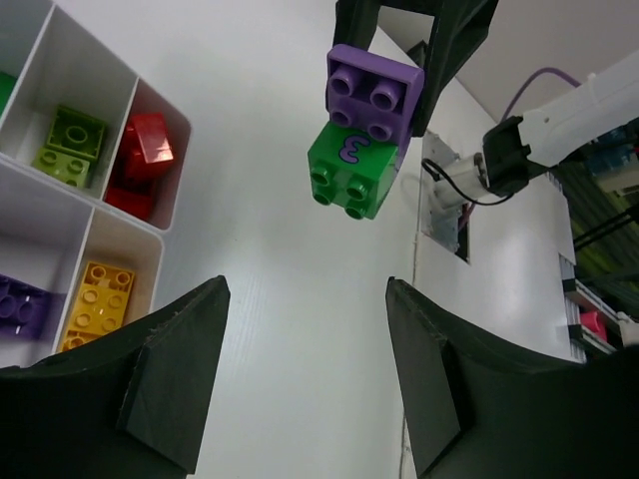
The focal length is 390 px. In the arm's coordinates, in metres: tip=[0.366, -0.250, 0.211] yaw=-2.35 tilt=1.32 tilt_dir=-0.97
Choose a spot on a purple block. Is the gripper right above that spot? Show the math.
Purple block: pixel (25, 303)
Where the gripper would land: (157, 344)
Error right in the image ≈ -0.088 m
Error up in the image ≈ 0.016 m
Image right, in the arm's axes = (cos(yaw), sin(yaw)) = (cos(-2.35), sin(-2.35)) = (-0.703, -0.711)
Image up, in the arm's axes = (-sin(yaw), cos(yaw)) = (0.711, -0.703)
Move = error right * image right + error up * image up = -0.088 * (-0.703, -0.711) + 0.016 * (0.711, -0.703) = (0.073, 0.051) m
Target = tip + move = (0.366, -0.250) + (0.073, 0.051) = (0.439, -0.199) m
Distance to move = sqrt(0.073^2 + 0.051^2) = 0.089 m
Lined up (within 0.02 m)? 0.089 >= 0.02, so no
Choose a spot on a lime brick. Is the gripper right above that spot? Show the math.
Lime brick: pixel (351, 167)
Where the gripper would land: (157, 344)
Error right in the image ≈ 0.005 m
Error up in the image ≈ 0.043 m
Image right, in the arm's axes = (cos(yaw), sin(yaw)) = (cos(-2.35), sin(-2.35)) = (-0.703, -0.711)
Image up, in the arm's axes = (-sin(yaw), cos(yaw)) = (0.711, -0.703)
Move = error right * image right + error up * image up = 0.005 * (-0.703, -0.711) + 0.043 * (0.711, -0.703) = (0.027, -0.034) m
Target = tip + move = (0.366, -0.250) + (0.027, -0.034) = (0.393, -0.284) m
Distance to move = sqrt(0.027^2 + (-0.034)^2) = 0.043 m
Lined up (within 0.02 m)? 0.043 >= 0.02, so no
